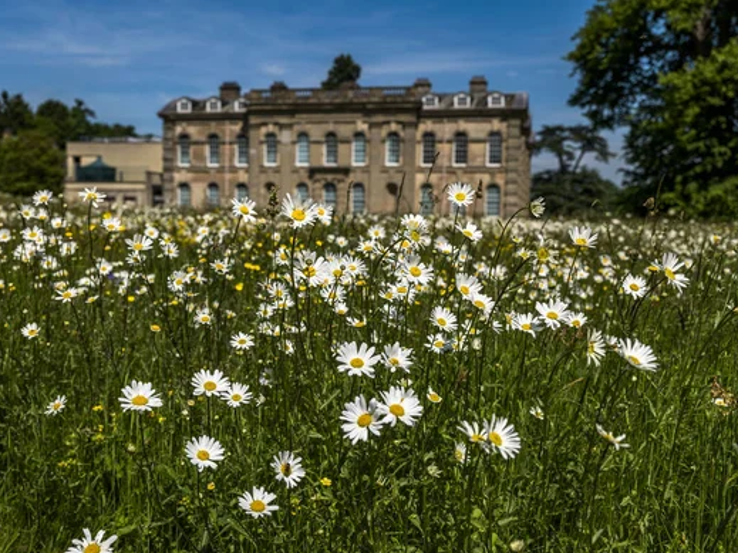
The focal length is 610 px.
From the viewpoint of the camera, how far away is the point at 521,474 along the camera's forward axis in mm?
2422

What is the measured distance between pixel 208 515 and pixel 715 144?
25163 millimetres

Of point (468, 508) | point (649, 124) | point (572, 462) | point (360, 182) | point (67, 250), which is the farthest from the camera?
point (360, 182)

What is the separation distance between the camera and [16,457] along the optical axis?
3.06 metres

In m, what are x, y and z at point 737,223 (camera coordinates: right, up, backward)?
(5.21, 0.75, -8.85)

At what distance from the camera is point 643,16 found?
25705mm

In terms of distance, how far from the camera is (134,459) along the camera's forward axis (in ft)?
9.30

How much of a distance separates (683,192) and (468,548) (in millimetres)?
25408

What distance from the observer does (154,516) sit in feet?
8.44

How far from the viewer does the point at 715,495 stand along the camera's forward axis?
2389 mm

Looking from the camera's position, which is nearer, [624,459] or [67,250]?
[624,459]

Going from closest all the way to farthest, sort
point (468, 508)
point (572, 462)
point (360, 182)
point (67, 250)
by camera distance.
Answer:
point (468, 508), point (572, 462), point (67, 250), point (360, 182)

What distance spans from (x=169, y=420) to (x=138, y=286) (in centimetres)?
223

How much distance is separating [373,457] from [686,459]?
154 cm

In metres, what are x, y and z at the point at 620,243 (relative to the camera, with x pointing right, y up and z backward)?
(3.16, 0.41, -7.82)

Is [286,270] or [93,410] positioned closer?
[93,410]

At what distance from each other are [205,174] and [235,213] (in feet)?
152

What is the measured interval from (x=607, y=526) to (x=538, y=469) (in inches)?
13.3

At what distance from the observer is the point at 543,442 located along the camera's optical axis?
2.55m

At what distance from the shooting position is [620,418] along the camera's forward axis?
262 centimetres

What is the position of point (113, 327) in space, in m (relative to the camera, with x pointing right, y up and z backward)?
(-1.66, -0.33, -3.95)

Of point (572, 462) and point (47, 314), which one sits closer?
point (572, 462)

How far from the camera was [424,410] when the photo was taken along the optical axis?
95.5 inches
